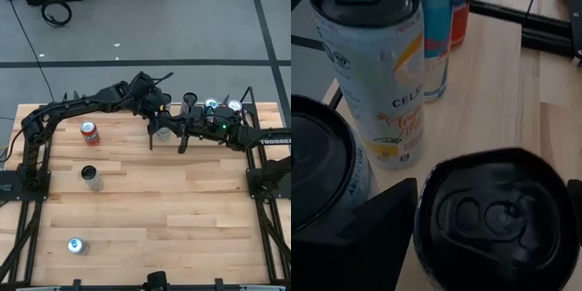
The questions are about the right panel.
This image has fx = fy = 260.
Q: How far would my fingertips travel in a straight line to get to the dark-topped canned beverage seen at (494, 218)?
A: 17mm
